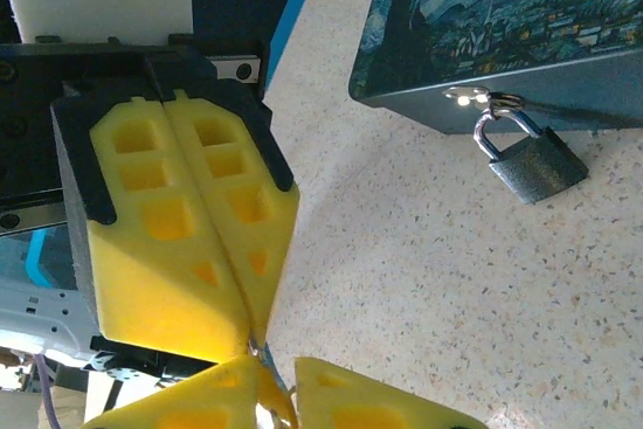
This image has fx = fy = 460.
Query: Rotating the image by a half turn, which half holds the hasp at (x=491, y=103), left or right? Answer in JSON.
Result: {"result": "left"}
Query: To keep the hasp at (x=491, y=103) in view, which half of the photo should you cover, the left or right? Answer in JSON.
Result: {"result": "left"}
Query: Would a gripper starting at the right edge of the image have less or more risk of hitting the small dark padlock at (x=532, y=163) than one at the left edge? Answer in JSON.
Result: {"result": "more"}
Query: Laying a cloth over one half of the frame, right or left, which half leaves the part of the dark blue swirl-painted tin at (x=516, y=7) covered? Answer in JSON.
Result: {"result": "right"}
